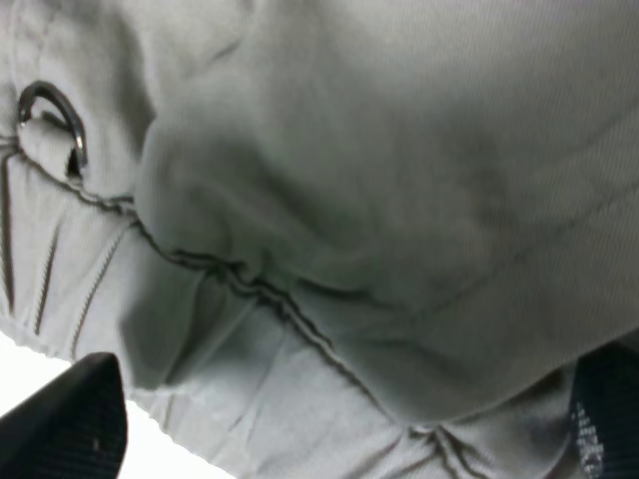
Give the depth of the spot at pixel (111, 314) relative to the camera. -> approx. 5.4 inches
How far is the spot at pixel (491, 141) from me, looking through this camera? -> approx. 4.4 inches
depth of the spot at pixel (536, 71) -> approx. 4.1 inches
Would you say the spot at pixel (121, 289) sits under 2 inches away from the camera? Answer yes or no. -> no
What's the camera's distance to the spot at pixel (306, 196)? -> approx. 4.9 inches
How far into the scene is the spot at pixel (278, 228), counting from the camera? -> approx. 5.0 inches
Quick one: depth of the spot at pixel (531, 443)? -> approx. 4.7 inches
